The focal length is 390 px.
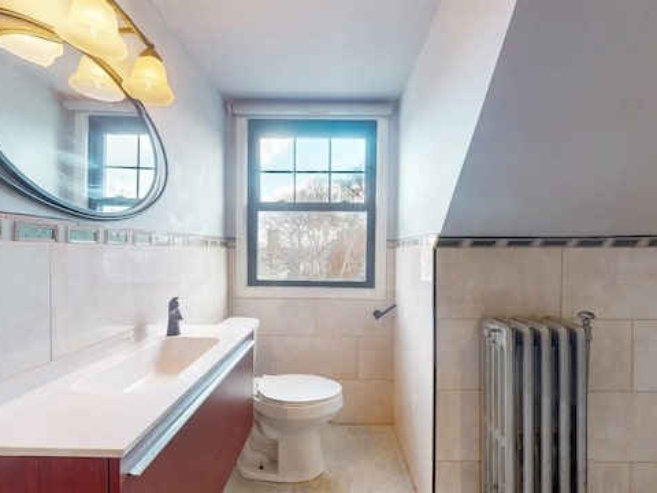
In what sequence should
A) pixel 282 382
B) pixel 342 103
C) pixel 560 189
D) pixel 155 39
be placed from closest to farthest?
pixel 560 189
pixel 155 39
pixel 282 382
pixel 342 103

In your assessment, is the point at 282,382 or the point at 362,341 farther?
the point at 362,341

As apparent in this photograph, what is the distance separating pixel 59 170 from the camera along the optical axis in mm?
1034

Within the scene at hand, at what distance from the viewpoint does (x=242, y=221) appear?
255 centimetres

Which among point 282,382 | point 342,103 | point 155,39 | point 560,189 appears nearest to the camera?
point 560,189

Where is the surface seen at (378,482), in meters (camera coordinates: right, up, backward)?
(0.25, -1.17, -1.92)

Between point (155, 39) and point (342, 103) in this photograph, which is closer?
point (155, 39)

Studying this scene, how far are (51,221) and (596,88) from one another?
1475mm

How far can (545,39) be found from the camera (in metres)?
0.92

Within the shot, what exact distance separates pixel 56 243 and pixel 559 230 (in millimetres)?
1697

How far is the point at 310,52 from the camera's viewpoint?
1912 mm

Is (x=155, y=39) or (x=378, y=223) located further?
(x=378, y=223)

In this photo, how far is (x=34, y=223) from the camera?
0.96 metres

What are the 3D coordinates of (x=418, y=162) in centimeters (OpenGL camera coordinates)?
(44, 42, -191)

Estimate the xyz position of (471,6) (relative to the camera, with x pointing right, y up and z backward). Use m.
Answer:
(0.44, 0.74, -1.19)

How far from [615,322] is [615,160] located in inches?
28.1

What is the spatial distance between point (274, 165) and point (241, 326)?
1215 millimetres

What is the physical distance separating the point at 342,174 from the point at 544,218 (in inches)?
54.6

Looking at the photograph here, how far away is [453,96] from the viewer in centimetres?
134

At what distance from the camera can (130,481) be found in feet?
2.35

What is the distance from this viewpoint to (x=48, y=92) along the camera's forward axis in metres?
1.01

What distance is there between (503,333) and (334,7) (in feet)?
4.66

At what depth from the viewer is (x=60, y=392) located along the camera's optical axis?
93 centimetres
